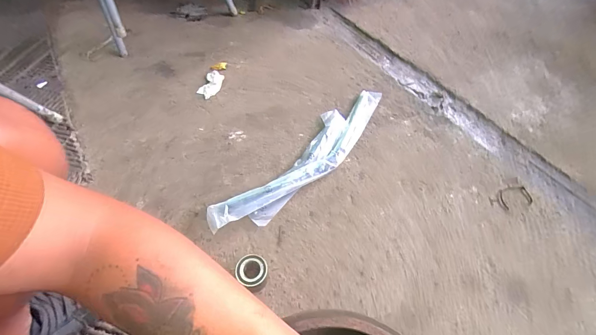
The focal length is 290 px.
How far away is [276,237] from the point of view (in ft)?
2.01

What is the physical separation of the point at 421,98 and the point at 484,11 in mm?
582

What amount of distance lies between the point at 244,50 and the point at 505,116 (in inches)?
32.23

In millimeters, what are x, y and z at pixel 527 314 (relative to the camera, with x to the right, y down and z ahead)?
(422, 271, 539)

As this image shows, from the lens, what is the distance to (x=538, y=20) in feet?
3.69

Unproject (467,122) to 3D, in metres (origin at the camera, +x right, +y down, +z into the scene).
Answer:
(0.472, -0.125, 0.816)

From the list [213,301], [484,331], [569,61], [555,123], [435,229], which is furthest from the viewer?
[569,61]

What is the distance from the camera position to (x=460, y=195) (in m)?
0.68

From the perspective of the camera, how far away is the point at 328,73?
91.4 centimetres

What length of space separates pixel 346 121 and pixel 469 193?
345 mm

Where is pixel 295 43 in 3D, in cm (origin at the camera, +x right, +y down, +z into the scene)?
(-0.8, -42.9, 101.2)

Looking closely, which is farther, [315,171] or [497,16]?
[497,16]

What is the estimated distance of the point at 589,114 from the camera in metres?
0.81

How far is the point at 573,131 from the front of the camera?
2.585ft

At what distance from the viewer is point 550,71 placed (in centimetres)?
92.8

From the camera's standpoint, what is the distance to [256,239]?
0.61 m

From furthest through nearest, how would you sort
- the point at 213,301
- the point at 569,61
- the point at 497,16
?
the point at 497,16
the point at 569,61
the point at 213,301

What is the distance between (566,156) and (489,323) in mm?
511

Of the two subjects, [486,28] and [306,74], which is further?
[486,28]

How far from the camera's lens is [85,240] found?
20.5cm

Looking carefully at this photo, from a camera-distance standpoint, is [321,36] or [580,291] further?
[321,36]

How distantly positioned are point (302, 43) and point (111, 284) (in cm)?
96.4

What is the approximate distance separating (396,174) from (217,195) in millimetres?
423
